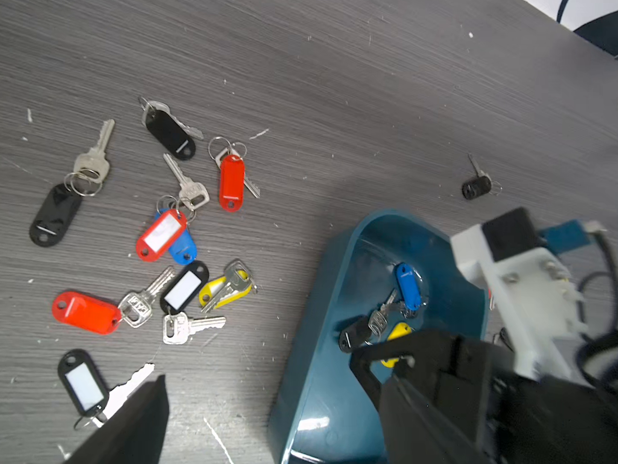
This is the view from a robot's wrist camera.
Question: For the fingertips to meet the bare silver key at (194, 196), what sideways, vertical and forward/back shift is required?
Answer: 6.5 cm left, 0.3 cm up and 18.1 cm forward.

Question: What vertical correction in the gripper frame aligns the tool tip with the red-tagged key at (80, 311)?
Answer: 5.8 cm down.

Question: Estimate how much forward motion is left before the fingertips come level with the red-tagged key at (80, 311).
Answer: 11.0 cm.

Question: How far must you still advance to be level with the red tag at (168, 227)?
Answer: 15.5 cm.

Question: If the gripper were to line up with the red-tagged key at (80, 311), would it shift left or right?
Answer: Left.

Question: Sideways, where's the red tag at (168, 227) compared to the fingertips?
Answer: 8.2 cm left.

